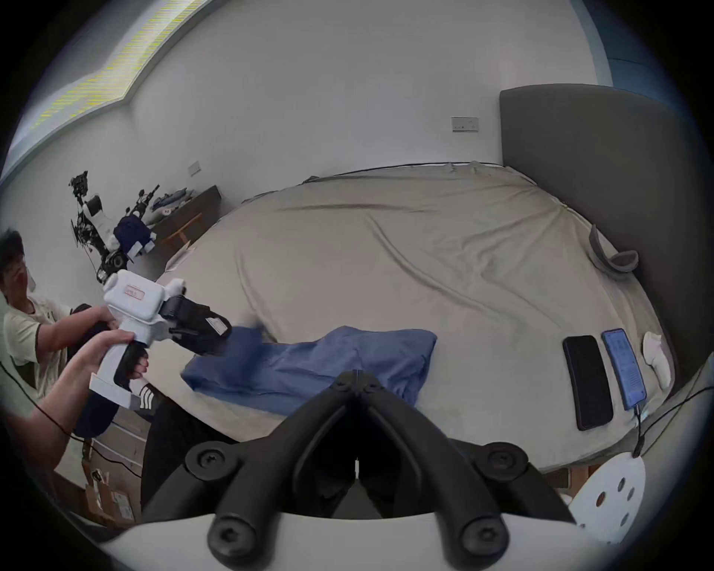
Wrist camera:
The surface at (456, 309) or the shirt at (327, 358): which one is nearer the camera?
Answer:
shirt at (327, 358)
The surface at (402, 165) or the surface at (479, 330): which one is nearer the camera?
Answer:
surface at (479, 330)
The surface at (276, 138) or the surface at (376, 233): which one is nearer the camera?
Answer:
surface at (376, 233)
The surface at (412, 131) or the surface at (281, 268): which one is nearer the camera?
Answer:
surface at (281, 268)
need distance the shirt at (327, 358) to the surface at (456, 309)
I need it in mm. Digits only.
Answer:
229
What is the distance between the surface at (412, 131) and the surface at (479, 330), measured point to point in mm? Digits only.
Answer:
1277
